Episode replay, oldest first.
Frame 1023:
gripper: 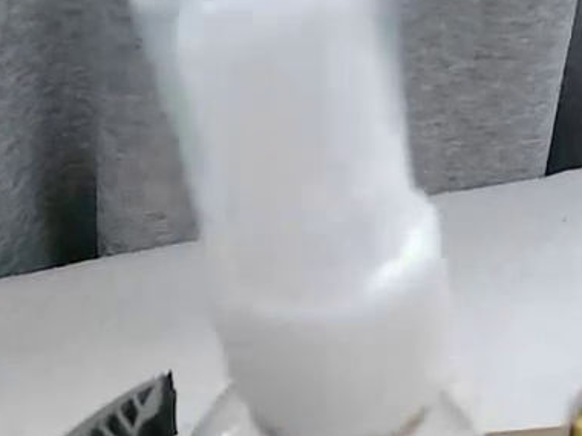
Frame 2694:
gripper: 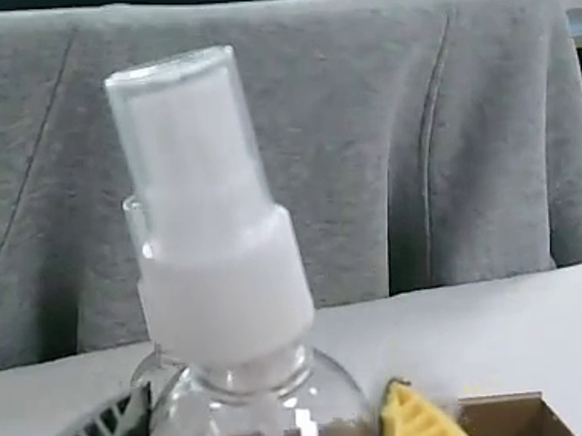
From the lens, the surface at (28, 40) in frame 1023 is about 25.7 cm away.
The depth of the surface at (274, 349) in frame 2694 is 10.7 cm.
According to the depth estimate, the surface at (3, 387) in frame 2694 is 38.5 cm from the camera.
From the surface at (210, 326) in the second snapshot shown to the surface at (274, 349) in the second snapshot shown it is 1.1 cm.
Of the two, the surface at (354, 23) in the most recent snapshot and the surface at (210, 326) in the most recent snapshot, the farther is the surface at (354, 23) in the most recent snapshot.
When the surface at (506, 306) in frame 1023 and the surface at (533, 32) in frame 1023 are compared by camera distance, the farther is the surface at (533, 32) in frame 1023.
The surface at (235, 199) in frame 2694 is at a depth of 10.0 cm.
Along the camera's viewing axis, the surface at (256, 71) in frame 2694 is 39.0 cm out.
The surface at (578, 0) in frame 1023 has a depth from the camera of 34.4 cm.
